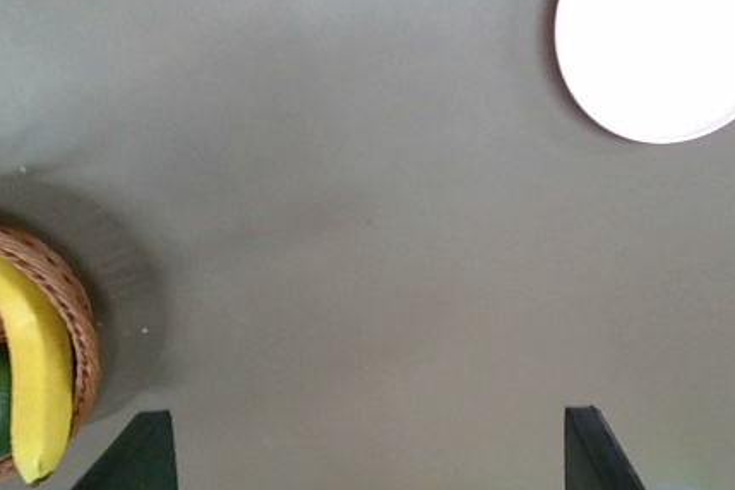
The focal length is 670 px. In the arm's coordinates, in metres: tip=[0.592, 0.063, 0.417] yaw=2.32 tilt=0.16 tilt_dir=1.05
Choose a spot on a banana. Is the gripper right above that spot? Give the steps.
Banana: at (38, 338)
Going straight down, the gripper lands at: (372, 122)
Error right in the image ≈ -0.263 m
Error up in the image ≈ -0.149 m
Image right, in the arm's axes = (cos(yaw), sin(yaw)) = (cos(2.32), sin(2.32)) = (-0.681, 0.732)
Image up, in the arm's axes = (-sin(yaw), cos(yaw)) = (-0.732, -0.681)
Move = error right × image right + error up × image up = -0.263 × (-0.681, 0.732) + (-0.149) × (-0.732, -0.681) = (0.288, -0.091) m
New position = tip + move = (0.592, 0.063) + (0.288, -0.091) = (0.880, -0.028) m
Distance to move = √(0.288² + (-0.091)²) = 0.302 m
Lined up (within 0.02 m)? 0.302 ≥ 0.02, so no
